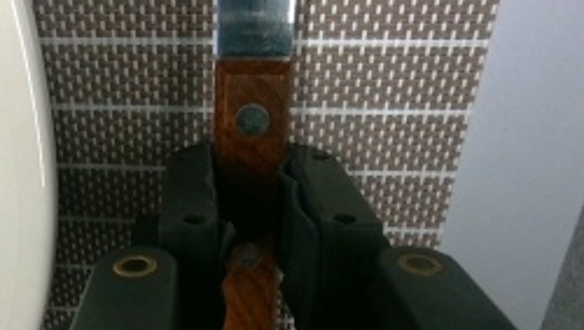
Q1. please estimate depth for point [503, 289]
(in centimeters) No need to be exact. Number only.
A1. 12

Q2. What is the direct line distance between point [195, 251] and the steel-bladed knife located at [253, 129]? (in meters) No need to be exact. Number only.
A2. 0.02

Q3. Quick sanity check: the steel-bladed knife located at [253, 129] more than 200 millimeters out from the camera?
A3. No

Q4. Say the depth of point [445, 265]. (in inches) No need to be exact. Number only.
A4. 3

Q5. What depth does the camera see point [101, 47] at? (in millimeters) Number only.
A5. 93

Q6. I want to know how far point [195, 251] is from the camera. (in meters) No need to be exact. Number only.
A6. 0.08

